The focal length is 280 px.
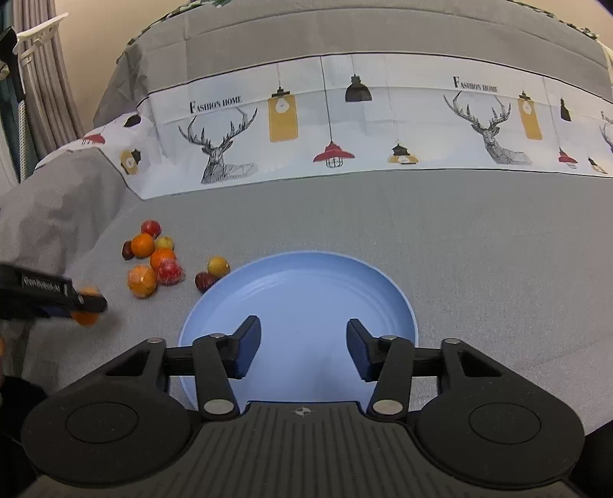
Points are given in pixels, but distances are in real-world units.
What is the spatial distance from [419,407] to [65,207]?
21.64 inches

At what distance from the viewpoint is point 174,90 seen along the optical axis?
55.9 cm

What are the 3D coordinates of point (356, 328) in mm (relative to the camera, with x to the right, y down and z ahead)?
(24, 33, 128)

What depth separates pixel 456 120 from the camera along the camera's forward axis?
52.1cm

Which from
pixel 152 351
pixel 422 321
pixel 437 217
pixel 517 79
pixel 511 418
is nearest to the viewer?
pixel 511 418

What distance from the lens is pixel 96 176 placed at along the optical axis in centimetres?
43.5

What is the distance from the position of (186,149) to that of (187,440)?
2.235ft

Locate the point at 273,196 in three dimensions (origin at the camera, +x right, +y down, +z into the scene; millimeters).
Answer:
(-48, -98, 470)

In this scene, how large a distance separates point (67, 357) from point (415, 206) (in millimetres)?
508

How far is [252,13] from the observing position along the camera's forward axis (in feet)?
1.598

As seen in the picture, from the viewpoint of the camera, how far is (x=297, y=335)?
0.817ft

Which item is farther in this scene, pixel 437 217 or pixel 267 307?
pixel 437 217

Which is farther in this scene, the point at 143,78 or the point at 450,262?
the point at 143,78

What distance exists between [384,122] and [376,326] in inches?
18.33

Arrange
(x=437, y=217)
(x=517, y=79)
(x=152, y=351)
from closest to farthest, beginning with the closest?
1. (x=152, y=351)
2. (x=437, y=217)
3. (x=517, y=79)

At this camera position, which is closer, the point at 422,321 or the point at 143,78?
the point at 422,321

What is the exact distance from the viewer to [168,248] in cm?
37.4

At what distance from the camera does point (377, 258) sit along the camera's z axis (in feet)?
1.048

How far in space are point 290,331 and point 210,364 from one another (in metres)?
0.177

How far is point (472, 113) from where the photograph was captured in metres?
0.513

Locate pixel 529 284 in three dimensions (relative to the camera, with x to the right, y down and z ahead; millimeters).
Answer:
(254, 32, 248)

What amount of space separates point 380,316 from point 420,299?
0.170 feet

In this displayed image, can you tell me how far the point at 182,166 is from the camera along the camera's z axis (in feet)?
1.984
